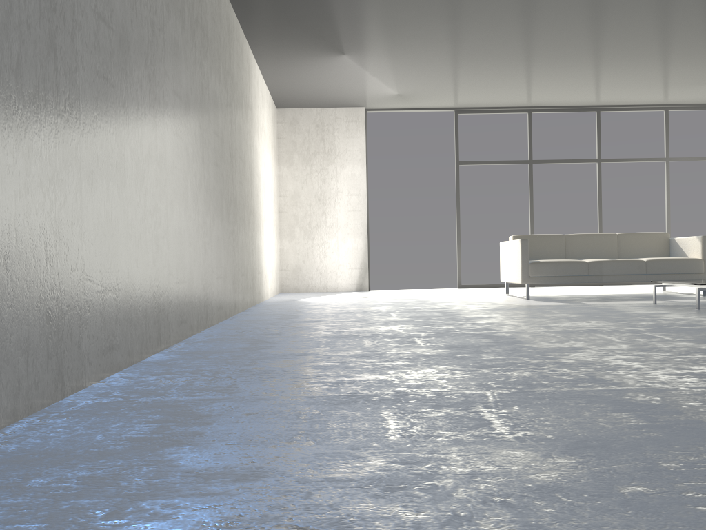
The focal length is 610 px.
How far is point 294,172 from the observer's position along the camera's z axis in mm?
8299

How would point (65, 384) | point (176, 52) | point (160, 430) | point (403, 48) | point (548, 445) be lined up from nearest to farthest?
point (548, 445) → point (160, 430) → point (65, 384) → point (176, 52) → point (403, 48)

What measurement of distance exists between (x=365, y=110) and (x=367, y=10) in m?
3.32

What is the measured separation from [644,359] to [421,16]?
386 cm

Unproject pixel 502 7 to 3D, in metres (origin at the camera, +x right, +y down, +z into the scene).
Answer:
(1.25, -2.15, 5.10)

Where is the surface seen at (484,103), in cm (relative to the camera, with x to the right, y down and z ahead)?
(177, -217, 822)

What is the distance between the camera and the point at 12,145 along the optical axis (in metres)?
1.61

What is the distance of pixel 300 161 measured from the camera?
327 inches

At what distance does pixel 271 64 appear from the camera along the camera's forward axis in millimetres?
6448

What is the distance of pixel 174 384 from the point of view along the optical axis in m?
2.07

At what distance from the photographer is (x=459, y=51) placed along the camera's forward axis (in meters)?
6.16

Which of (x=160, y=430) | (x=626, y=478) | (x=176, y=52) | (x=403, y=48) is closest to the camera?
(x=626, y=478)

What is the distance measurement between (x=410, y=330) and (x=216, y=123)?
2.01 meters

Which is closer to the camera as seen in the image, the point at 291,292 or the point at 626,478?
the point at 626,478

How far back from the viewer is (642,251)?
21.6ft

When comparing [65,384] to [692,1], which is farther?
[692,1]

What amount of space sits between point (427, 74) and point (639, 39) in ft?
7.14

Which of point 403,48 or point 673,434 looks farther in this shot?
point 403,48

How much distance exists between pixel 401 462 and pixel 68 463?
2.24 feet

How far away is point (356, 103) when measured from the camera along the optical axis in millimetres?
8089

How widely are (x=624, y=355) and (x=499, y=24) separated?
3.92 m

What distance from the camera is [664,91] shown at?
781 cm

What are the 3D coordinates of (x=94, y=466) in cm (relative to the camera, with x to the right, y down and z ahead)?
(-52, 41, 123)
